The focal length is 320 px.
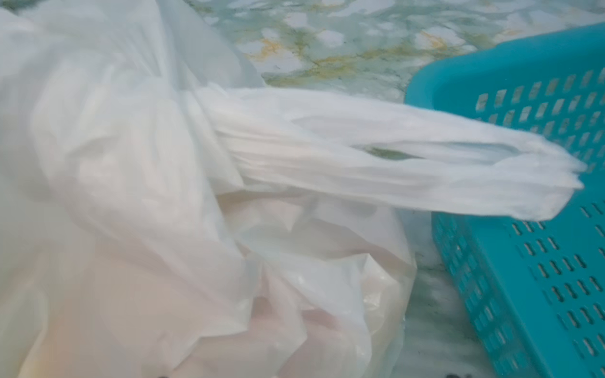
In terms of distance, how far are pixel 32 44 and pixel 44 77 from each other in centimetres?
1.3

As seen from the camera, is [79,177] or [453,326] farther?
[453,326]

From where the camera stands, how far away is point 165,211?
3.51 inches

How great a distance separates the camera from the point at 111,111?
8.6 cm

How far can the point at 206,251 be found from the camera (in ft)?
0.302

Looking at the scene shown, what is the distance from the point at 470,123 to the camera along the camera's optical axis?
0.115 meters

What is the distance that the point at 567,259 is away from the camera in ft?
0.692

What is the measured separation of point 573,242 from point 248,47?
33.7 cm

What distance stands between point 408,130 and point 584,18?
1.306ft

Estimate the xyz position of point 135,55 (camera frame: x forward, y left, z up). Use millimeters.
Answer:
(101, 51, 38)

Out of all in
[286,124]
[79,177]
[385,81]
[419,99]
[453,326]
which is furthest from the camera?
[385,81]

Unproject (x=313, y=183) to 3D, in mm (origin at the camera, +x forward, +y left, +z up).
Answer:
(107, -4, 1)

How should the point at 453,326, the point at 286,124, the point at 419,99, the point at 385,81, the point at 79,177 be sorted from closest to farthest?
the point at 79,177 < the point at 286,124 < the point at 419,99 < the point at 453,326 < the point at 385,81

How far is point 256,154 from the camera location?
0.105 meters

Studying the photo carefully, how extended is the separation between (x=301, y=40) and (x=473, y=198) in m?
0.307

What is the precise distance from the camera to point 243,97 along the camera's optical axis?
10.9cm

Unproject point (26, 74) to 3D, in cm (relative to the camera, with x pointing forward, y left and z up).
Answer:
(8.7, 7.2, 2.8)

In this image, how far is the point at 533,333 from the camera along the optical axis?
97 millimetres

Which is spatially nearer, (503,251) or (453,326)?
(503,251)

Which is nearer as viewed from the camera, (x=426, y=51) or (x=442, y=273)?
(x=442, y=273)

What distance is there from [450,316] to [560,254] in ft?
0.289

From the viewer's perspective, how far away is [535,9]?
0.375m

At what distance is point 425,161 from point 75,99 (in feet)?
0.334
